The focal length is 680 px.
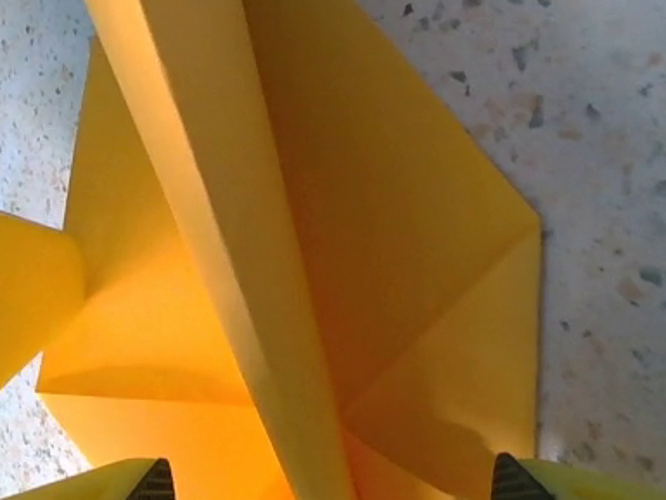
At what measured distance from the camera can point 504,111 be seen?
0.333 ft

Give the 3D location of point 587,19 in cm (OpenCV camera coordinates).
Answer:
(3.5, -3.1, 9.2)

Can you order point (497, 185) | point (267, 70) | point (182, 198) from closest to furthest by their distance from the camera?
point (182, 198)
point (497, 185)
point (267, 70)

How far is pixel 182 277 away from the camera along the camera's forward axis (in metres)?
0.126

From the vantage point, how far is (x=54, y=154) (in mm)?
194

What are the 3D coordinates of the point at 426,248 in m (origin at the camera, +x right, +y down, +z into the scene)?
(0.015, 0.000, 0.108)

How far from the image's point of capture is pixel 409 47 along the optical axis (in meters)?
0.111

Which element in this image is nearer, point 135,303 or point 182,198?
point 182,198

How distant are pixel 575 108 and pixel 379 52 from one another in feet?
0.115

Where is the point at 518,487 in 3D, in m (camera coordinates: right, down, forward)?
(0.022, 0.029, 0.082)

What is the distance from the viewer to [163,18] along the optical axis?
0.073 m

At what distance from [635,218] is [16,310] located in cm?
9.6

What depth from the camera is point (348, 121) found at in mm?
115

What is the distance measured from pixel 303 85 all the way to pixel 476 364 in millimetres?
56

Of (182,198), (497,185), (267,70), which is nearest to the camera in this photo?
(182,198)

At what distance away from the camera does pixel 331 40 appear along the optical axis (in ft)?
0.389

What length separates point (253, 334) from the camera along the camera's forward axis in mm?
82

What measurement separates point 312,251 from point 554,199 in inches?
1.69

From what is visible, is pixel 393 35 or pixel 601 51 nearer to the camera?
pixel 601 51

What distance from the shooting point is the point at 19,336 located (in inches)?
4.44

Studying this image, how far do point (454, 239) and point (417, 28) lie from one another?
0.035 m

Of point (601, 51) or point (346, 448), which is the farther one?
point (346, 448)

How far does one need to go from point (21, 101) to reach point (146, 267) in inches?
4.34
